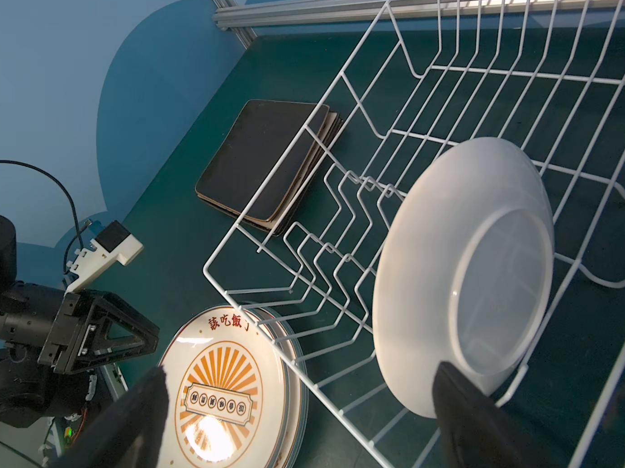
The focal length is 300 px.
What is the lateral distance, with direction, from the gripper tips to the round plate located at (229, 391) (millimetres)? left by 80
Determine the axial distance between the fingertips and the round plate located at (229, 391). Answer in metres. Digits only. 0.183
